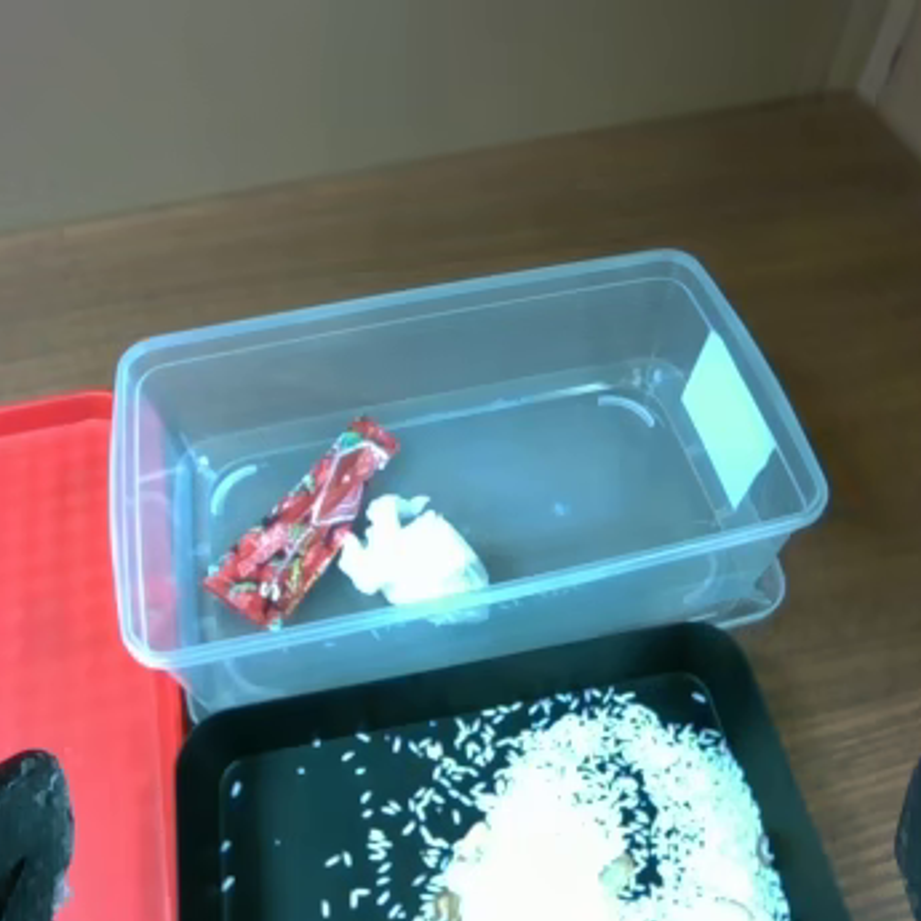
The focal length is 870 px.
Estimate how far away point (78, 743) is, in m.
0.423
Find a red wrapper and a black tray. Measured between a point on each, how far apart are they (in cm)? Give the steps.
Red wrapper: at (262, 575), depth ≈ 45.7 cm
Black tray: at (286, 823), depth ≈ 40.2 cm
Difference across the image ≈ 11.2 cm
Depth difference = 45.7 - 40.2 = 5.5 cm
Straight-line distance = √(difference across the image² + depth difference²) = √(11.2² + 5.5²) = 12.5 cm
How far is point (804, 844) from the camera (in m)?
0.375
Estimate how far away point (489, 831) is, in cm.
40.1
